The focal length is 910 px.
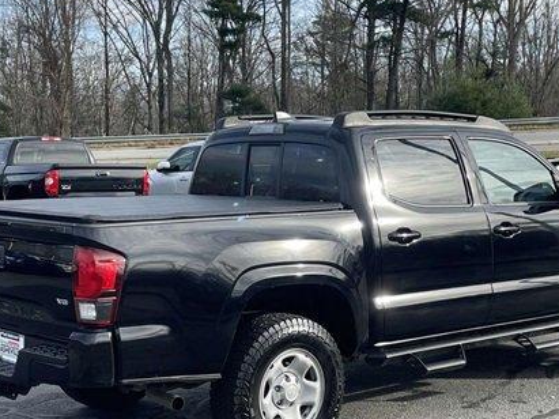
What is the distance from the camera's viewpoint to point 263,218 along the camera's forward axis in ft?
16.1

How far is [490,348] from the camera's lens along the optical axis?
24.7 ft

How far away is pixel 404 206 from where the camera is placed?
5467mm

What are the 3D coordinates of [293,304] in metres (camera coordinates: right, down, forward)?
(0.08, 0.54, 5.19)

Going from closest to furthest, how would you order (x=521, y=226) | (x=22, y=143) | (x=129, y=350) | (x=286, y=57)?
(x=129, y=350)
(x=521, y=226)
(x=22, y=143)
(x=286, y=57)

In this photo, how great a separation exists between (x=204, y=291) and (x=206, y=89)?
173 feet

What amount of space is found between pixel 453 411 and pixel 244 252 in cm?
199

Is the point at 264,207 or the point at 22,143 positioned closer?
the point at 264,207

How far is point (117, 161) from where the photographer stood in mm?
32005

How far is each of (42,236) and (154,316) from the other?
0.69 metres

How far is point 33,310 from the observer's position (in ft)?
15.3

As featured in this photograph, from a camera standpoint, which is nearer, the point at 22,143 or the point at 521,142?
the point at 521,142

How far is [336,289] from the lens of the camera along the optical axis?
5.04m

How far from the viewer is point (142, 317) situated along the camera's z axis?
444 cm

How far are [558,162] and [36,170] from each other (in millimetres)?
9407

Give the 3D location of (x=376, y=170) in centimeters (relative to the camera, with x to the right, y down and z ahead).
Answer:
(58, -23, 546)

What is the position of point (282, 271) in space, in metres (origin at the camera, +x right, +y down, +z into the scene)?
(0.01, 0.33, 4.84)

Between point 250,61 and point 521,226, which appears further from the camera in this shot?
point 250,61

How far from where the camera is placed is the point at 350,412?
19.1ft

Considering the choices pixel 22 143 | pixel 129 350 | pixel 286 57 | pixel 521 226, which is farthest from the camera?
pixel 286 57

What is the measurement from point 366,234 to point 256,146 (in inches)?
48.3

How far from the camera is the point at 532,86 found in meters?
56.5

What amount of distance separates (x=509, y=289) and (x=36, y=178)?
1072cm
